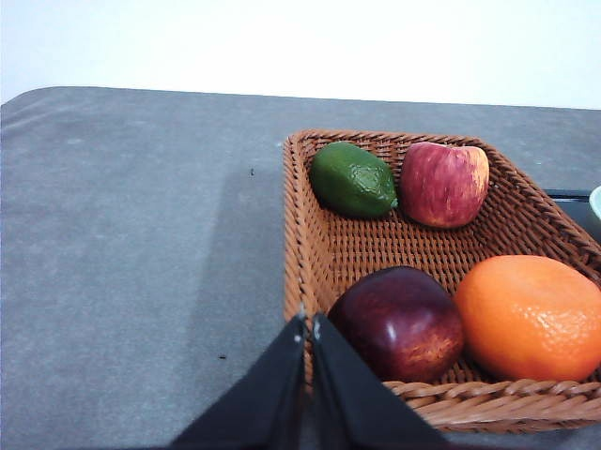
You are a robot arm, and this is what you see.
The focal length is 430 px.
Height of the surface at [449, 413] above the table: 6.4 cm.
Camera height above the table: 21.0 cm.
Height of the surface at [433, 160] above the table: 7.6 cm.
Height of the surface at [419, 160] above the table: 7.2 cm.
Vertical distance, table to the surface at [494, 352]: 4.5 cm.
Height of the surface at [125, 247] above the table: 0.0 cm.
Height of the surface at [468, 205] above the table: 4.8 cm.
